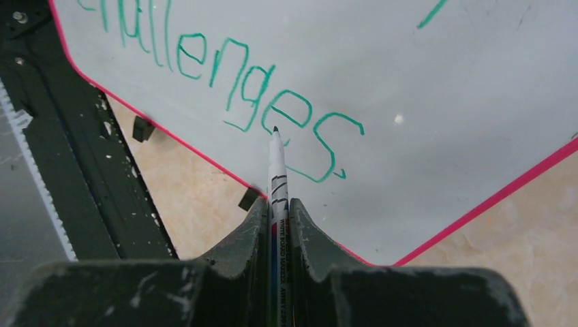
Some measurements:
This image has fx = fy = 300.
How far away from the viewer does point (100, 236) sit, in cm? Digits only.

36.0

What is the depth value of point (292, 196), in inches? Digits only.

11.2

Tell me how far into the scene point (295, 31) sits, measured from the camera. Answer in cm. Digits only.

18.7

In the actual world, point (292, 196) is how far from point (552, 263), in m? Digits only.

0.277

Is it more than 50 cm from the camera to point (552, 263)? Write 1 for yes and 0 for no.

0

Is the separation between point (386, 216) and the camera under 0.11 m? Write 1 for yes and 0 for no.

0

